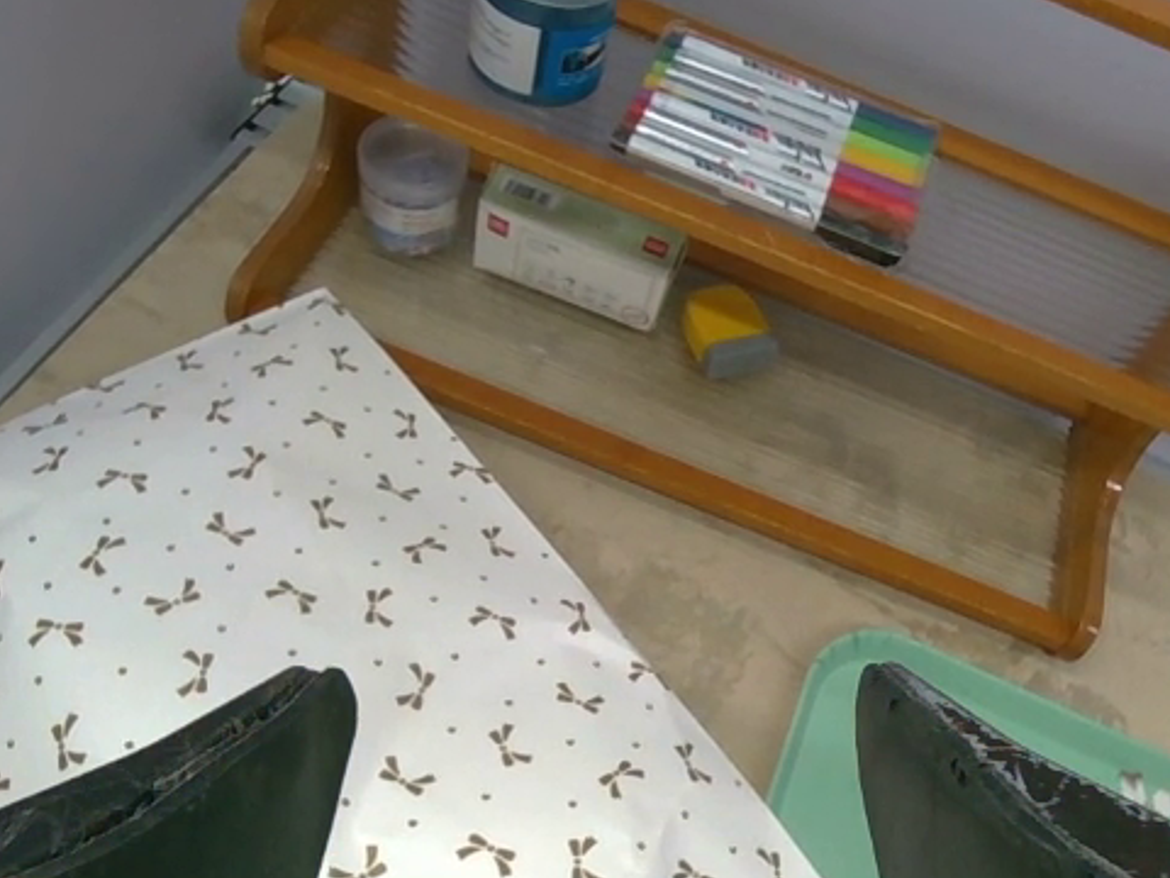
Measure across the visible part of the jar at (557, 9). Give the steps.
Real size ~ 6.1 cm
Opposite edges: (476, 1), (614, 16)
Size in pixels = sqrt((614 - 476)**2 + (16 - 1)**2) = 139 px
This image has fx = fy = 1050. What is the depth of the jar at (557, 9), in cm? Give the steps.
Distance = focal length * real size / size in pixels = 1050 * 6.1 / 139 = 46.1 cm
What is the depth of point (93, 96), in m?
0.548
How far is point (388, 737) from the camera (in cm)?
33.6
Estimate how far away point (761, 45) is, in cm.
54.5
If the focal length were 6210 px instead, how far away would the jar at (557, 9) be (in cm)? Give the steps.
Distance = focal length * real size / size in pixels = 6210 * 6.1 / 139 = 272.5 cm
